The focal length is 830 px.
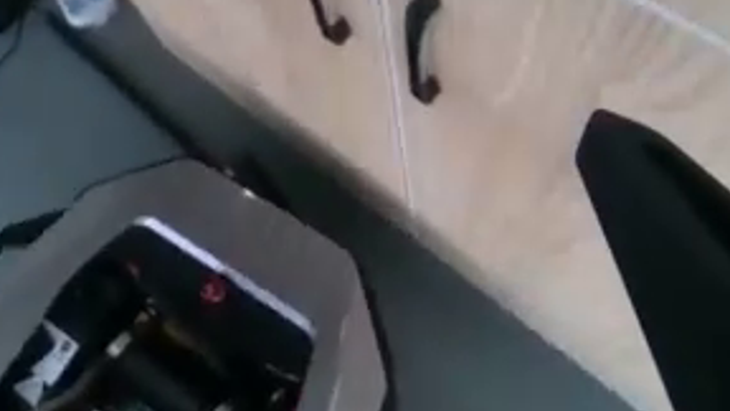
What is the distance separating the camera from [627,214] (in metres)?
0.120

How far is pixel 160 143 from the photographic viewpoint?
3.688ft

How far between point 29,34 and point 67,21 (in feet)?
0.203

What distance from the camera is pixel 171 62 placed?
3.743 ft

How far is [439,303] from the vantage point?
1.078 m

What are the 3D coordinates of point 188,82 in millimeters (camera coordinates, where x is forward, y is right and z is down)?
(1132, -245, -171)

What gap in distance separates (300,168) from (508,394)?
379mm

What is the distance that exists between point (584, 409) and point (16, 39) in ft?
2.995

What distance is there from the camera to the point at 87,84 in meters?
1.143

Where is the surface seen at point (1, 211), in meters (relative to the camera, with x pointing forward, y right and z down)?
(1.108, -0.512, 0.010)

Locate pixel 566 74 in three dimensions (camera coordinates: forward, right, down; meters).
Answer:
(0.438, 0.097, -0.065)

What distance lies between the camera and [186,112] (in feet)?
3.684

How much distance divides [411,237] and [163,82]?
0.400 meters

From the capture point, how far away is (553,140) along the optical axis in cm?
53.6

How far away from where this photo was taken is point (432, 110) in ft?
2.100

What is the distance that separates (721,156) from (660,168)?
1.040 feet

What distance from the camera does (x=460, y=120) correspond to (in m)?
0.619
